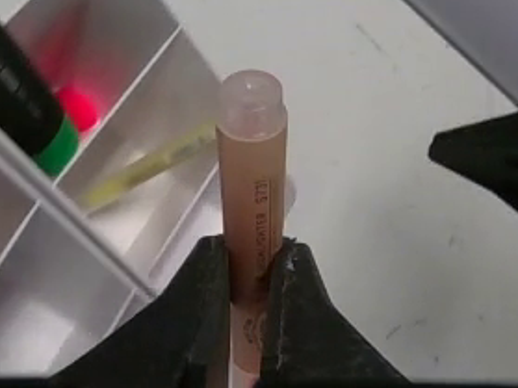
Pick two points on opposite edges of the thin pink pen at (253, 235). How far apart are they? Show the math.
Physical size ≈ 1.1 cm
Opposite edges: (225, 235), (283, 235)
Size in pixels = 283 - 225 = 58 px
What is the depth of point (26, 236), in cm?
29.2
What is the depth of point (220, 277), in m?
0.120
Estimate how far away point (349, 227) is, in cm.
46.6
